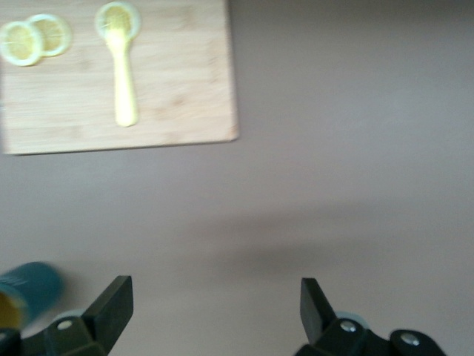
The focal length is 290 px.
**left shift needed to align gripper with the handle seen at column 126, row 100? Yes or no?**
yes

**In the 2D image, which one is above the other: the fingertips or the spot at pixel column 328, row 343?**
the fingertips

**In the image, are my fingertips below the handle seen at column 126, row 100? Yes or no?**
yes

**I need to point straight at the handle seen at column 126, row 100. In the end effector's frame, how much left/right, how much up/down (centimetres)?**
left 16 centimetres, up 15 centimetres

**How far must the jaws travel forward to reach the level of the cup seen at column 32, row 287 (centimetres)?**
21 centimetres

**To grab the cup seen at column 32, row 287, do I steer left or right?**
left

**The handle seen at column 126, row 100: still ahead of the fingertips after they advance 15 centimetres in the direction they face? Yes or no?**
yes

